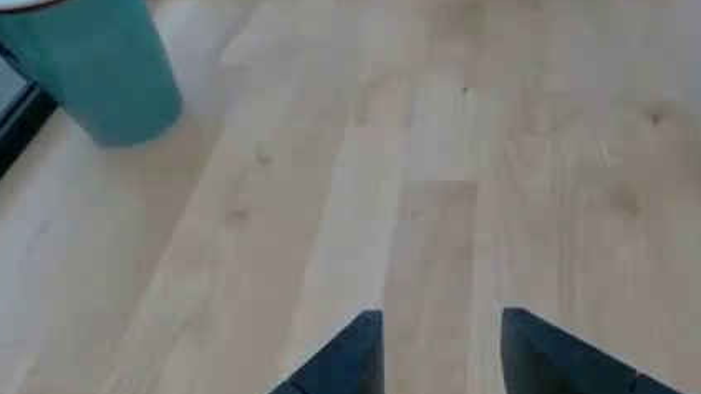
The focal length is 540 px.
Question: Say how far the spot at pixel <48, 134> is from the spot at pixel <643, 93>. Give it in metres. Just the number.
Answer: 0.44

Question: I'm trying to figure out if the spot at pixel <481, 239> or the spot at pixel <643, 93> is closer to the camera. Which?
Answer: spot at pixel <481, 239>

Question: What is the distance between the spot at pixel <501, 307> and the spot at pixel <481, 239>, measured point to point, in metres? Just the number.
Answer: 0.04

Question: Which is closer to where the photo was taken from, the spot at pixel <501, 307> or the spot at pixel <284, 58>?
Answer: spot at pixel <501, 307>

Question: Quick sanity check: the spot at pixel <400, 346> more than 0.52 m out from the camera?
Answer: nope

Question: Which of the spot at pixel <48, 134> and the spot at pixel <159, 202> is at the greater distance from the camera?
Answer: spot at pixel <48, 134>

